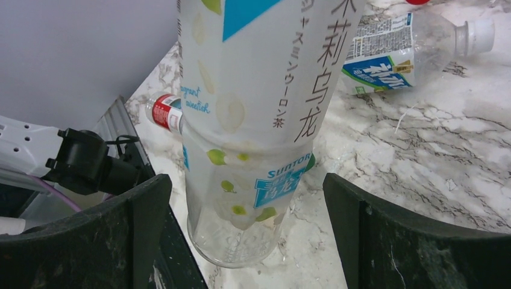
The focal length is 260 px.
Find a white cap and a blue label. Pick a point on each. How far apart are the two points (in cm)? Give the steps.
White cap: pixel (479, 27), depth ≈ 22.9 cm
Blue label: pixel (371, 72), depth ≈ 26.8 cm
Gap in the image plane ≈ 8.4 cm
Depth gap = 26.8 - 22.9 = 3.9 cm
Distance = sqrt(gap in the image plane^2 + depth gap^2) = sqrt(8.4^2 + 3.9^2) = 9.3 cm
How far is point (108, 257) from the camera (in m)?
0.087
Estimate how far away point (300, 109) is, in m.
0.086
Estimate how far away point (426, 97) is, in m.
0.276
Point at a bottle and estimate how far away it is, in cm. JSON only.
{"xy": [405, 47], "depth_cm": 24.3}
